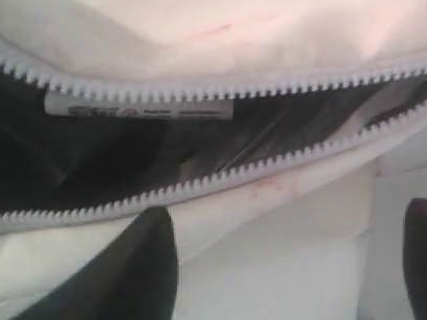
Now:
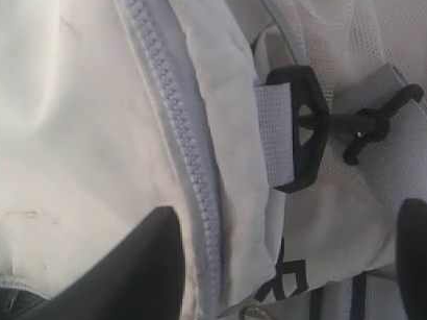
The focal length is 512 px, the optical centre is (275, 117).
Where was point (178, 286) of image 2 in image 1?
on the gripper
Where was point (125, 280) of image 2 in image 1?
on the gripper
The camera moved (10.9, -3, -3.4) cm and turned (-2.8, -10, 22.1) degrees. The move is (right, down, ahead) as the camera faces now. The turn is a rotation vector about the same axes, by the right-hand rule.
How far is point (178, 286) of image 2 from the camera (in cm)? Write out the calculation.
Same point in image 1: it moves with the camera, so can't triangulate
Depth by eye ≈ 11.2 cm
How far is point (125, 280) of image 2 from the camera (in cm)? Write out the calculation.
Same point in image 1: it moves with the camera, so can't triangulate
Depth by eye ≈ 8.6 cm
